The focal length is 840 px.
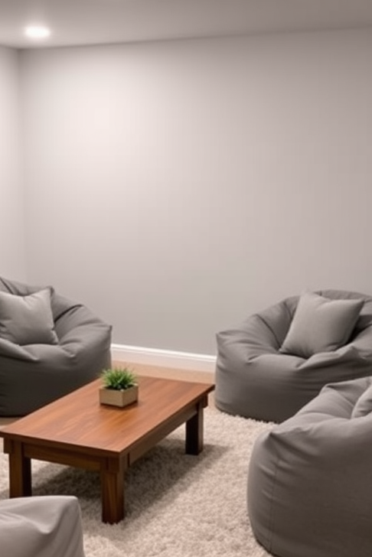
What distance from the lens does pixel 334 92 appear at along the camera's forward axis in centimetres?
556

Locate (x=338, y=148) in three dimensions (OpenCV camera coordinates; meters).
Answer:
(1.00, -0.85, 5.59)

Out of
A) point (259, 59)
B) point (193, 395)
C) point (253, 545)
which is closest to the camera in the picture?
point (253, 545)

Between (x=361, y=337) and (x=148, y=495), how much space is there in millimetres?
1835

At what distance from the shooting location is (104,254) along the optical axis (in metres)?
6.34

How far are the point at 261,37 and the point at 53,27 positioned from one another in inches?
55.6

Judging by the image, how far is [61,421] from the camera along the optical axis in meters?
3.81

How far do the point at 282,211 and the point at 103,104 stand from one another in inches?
60.9

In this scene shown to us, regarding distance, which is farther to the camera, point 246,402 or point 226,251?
point 226,251

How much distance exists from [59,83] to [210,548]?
404 cm

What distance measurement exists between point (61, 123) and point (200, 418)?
2.92m

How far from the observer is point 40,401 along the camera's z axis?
4952 mm

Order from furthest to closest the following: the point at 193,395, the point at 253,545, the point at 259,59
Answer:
the point at 259,59 > the point at 193,395 > the point at 253,545

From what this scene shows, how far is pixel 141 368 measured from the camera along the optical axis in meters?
6.12

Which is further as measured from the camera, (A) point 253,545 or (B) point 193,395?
(B) point 193,395

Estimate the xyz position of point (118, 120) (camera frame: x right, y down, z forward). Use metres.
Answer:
(-0.50, -1.16, 6.14)

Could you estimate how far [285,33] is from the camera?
5602 mm

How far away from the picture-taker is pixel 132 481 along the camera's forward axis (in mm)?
3985

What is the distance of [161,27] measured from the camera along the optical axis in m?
5.27

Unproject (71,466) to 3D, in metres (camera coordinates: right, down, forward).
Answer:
(-0.51, 0.84, 3.76)

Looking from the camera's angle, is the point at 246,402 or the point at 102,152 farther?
the point at 102,152

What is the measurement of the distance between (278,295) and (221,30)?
1.82 metres

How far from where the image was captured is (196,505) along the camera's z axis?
3702 mm
